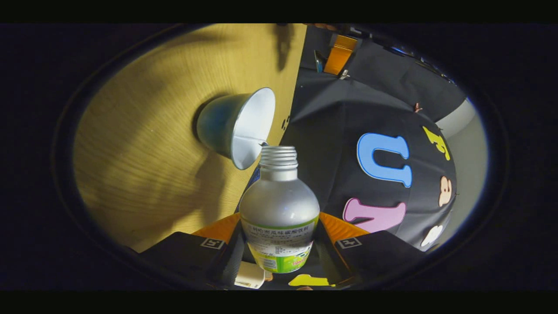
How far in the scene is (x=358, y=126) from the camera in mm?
500

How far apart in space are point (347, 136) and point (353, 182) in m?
0.210

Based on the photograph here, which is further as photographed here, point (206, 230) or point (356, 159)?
point (356, 159)

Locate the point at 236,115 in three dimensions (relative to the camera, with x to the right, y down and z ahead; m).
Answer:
(-0.028, -0.033, 0.082)

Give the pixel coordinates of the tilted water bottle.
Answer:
[280, 209]

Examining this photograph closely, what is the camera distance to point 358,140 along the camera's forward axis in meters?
0.502

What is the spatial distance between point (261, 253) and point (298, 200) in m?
0.067

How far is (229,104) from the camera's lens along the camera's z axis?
88 millimetres

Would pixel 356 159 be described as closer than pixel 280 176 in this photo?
No

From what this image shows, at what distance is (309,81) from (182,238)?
0.693m

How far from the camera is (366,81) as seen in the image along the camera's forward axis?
41.6 cm

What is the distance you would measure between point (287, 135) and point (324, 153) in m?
0.191

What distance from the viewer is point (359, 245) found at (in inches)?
2.40

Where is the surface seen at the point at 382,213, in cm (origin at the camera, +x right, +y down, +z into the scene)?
(39.5, 22.6, 38.8)

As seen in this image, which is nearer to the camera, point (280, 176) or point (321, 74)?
point (280, 176)

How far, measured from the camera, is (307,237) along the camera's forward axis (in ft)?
0.297

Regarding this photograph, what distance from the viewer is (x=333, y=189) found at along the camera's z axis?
48.3cm

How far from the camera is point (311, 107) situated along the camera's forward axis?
563mm
